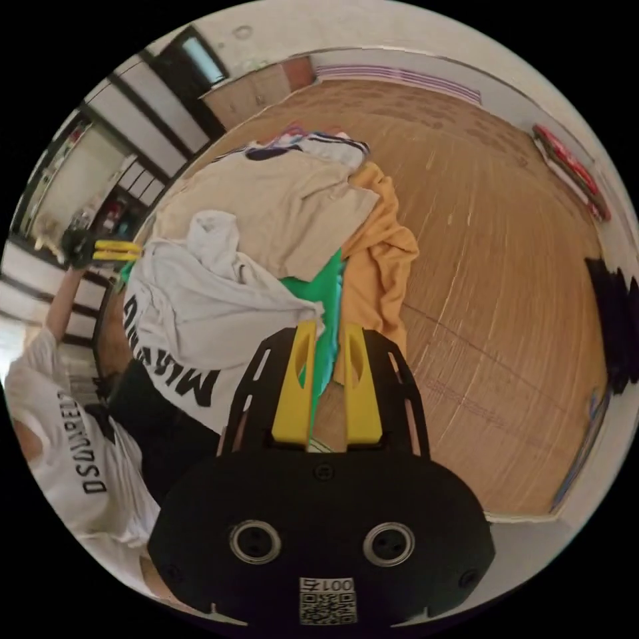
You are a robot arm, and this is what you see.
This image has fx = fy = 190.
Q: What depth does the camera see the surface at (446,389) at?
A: The camera is 26.7 centimetres from the surface at (446,389).
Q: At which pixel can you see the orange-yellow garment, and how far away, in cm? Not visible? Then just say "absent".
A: (383,259), 27.9 centimetres
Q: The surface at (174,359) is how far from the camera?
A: 28.8 centimetres.
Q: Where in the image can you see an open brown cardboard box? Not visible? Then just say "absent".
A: absent
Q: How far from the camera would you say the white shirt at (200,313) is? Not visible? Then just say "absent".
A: 29.5 centimetres, roughly.
